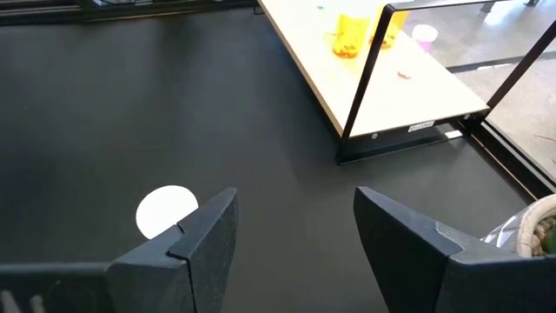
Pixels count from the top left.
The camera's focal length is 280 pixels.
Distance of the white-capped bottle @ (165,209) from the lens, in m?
approx. 0.283 m
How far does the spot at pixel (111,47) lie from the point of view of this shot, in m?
approx. 0.468 m
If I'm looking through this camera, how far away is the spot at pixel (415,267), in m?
approx. 0.069 m
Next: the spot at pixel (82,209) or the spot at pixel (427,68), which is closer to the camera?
the spot at pixel (82,209)
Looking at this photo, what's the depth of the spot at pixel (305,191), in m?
approx. 0.305 m
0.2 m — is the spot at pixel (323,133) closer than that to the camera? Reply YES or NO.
NO
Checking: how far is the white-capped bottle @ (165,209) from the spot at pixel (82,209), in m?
approx. 0.082 m
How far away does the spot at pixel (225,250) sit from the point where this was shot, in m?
approx. 0.085 m
